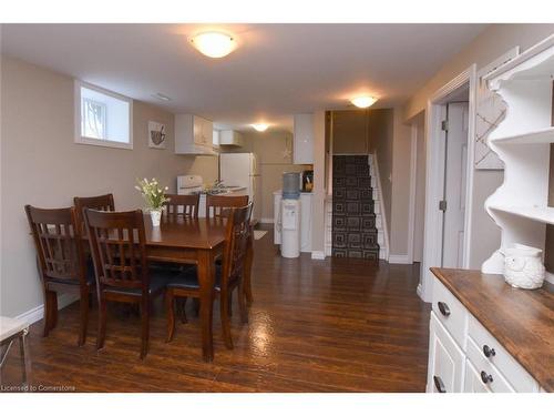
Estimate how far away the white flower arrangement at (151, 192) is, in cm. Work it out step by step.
Opposite edges: (134, 188), (168, 188)
Real span ≈ 29.3 cm
Span in pixels = 168 - 134 = 34 px
Focal length ≈ 330 px
Distance = focal length × real span / span in pixels = 330 × 29.3 / 34 = 284.4 cm
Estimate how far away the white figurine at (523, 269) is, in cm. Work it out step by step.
Opposite edges: (522, 244), (522, 289)
Real span ≈ 18.8 cm
Span in pixels = 289 - 244 = 45 px
Distance = focal length × real span / span in pixels = 330 × 18.8 / 45 = 137.9 cm
